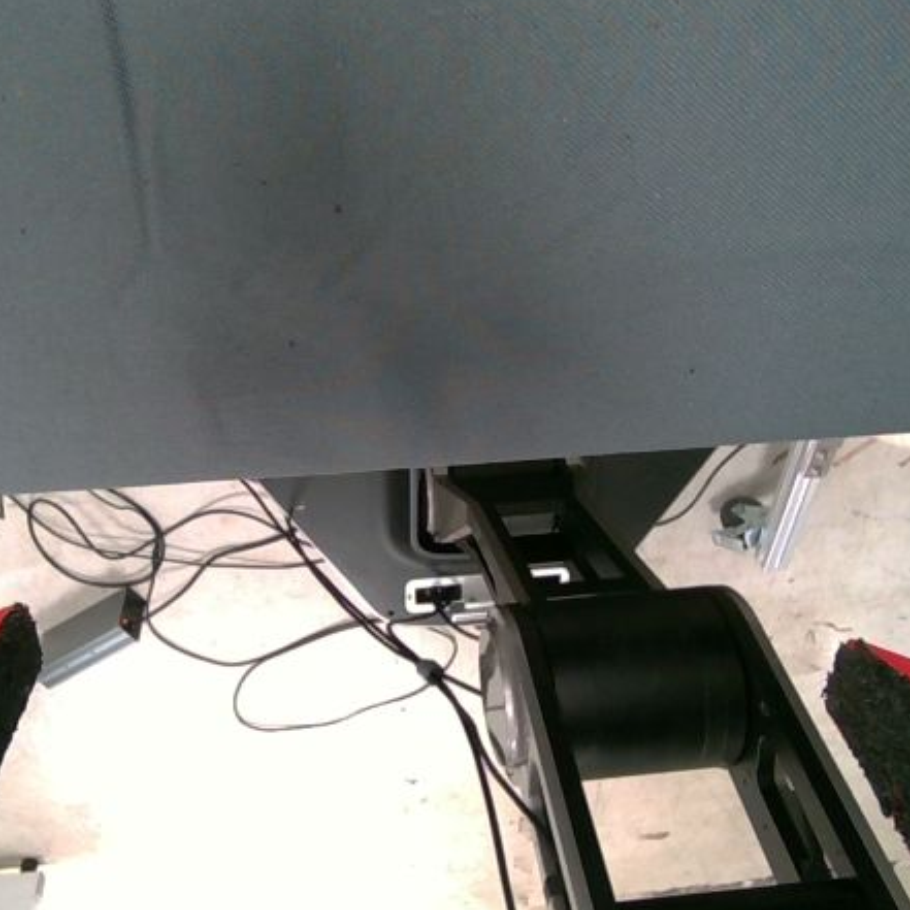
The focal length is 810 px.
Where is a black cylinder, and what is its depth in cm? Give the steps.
Position in the image: (644, 663)
Endpoints: (556, 690), (741, 673)
Size in pixels = √((741 - 556)² + (690 - 673)²) = 186 px
True size ≈ 11.8 cm
Depth = focal length × true size / size in pixels = 810 × 11.8 / 186 = 51.4 cm
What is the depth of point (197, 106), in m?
0.176
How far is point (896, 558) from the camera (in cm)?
143.9
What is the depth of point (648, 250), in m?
0.205
